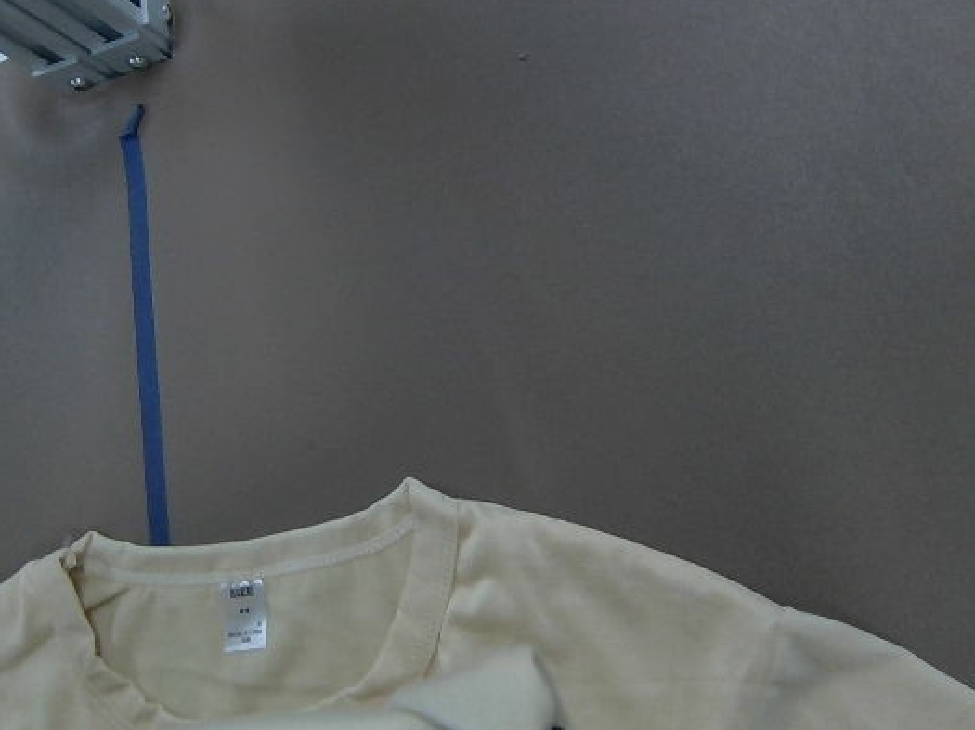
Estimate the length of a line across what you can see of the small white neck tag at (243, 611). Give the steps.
True size ≈ 2.5 cm
Opposite edges: (243, 582), (245, 649)
Size in pixels = √((245 - 243)² + (649 - 582)²) = 67 px
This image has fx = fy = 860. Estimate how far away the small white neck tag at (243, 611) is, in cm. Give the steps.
Depth = focal length · true size / size in pixels = 860 · 2.5 / 67 = 32.1 cm
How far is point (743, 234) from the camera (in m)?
0.30
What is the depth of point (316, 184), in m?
0.36
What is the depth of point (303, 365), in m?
0.35
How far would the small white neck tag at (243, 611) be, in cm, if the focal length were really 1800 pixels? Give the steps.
Depth = focal length · true size / size in pixels = 1800 · 2.5 / 67 = 67.2 cm
